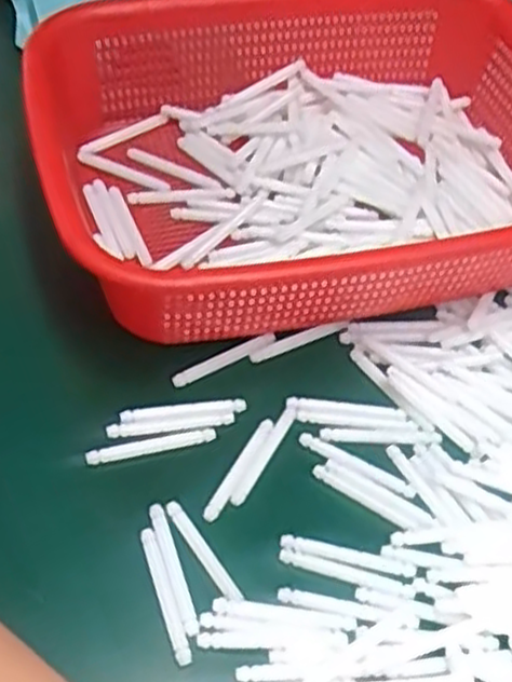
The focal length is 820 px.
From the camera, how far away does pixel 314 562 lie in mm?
344

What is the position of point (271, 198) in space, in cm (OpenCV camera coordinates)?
(0.9, -7.8, 45.6)

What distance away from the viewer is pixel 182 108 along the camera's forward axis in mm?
499

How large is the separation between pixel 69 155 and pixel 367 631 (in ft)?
0.975

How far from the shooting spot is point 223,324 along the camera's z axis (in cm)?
39.8

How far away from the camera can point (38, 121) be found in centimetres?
42.0

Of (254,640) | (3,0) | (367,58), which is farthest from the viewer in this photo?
(3,0)

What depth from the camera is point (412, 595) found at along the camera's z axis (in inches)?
13.34

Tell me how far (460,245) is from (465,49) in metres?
0.186

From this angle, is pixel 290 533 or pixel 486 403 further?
pixel 486 403

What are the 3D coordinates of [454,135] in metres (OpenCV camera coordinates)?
(0.120, -0.124, 0.502)

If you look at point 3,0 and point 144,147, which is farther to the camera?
point 3,0

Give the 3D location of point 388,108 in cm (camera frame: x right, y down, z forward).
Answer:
(8.1, -14.2, 50.9)

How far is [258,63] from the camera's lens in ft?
1.628

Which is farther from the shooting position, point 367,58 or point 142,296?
point 367,58

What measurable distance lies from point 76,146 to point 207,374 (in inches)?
6.27

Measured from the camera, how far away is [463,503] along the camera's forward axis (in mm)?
364

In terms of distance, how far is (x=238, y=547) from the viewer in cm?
34.6

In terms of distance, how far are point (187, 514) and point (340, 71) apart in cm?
29.9

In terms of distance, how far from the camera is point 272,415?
0.389 meters

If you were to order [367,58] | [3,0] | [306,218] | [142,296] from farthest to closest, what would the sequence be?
1. [3,0]
2. [367,58]
3. [306,218]
4. [142,296]

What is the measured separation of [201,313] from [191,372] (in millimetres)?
35

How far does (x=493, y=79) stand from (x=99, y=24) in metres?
0.234
